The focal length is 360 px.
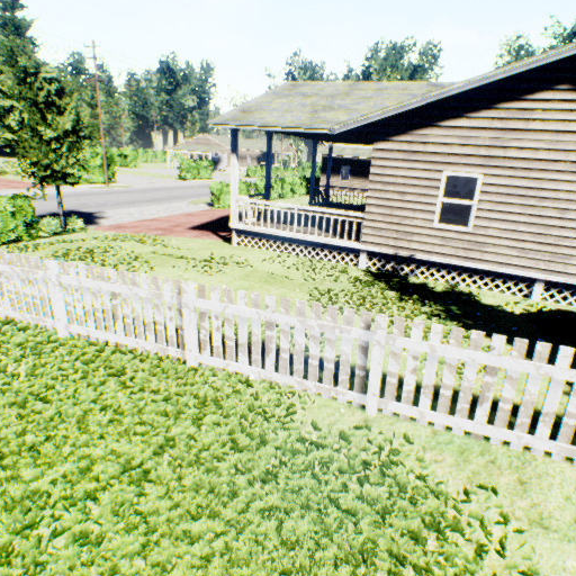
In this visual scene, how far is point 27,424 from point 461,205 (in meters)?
19.8

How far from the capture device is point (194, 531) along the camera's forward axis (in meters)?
2.81

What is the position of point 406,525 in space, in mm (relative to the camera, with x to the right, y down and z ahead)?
(936, 1853, 2849)

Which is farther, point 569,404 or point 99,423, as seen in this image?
point 99,423

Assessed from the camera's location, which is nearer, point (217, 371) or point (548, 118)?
point (217, 371)

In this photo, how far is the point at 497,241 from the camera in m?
9.69

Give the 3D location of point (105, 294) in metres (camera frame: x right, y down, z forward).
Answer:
(-2.61, 0.07, 5.35)

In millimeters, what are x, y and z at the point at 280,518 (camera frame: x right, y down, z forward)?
(-48, 1785, 2896)

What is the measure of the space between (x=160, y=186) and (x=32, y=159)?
2503cm

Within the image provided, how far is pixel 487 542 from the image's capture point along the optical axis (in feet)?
9.10

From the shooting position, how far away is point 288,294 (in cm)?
773

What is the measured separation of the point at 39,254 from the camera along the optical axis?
36.7 ft

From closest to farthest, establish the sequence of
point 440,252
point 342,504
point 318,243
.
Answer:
1. point 342,504
2. point 440,252
3. point 318,243

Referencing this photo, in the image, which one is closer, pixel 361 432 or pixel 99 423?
pixel 361 432

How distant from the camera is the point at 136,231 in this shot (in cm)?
1725

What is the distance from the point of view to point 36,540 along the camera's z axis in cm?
277

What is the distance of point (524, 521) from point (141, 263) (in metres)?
9.25

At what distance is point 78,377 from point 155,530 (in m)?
2.79

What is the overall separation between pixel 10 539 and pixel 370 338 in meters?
3.34

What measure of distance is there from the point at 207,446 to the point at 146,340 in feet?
8.51

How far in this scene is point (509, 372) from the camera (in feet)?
11.4

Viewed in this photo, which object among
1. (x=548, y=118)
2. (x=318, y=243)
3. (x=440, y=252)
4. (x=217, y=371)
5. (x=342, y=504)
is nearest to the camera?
(x=342, y=504)

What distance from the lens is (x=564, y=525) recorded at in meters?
2.91
